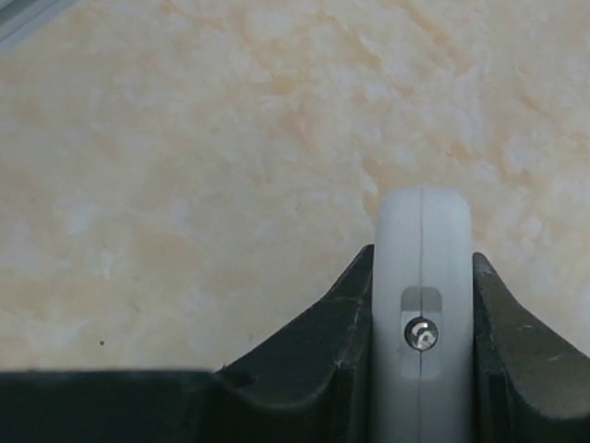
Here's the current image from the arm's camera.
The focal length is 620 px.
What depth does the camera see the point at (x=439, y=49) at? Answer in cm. That's 41.8 cm.
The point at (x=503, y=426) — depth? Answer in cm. Around 7.6 cm.
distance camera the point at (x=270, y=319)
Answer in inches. Somewhere near 14.5 in.
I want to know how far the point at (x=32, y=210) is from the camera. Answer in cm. Its depth is about 35.8 cm.
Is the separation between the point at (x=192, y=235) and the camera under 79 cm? yes
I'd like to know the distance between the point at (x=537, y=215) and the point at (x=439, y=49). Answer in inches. Straight line: 5.3 in.
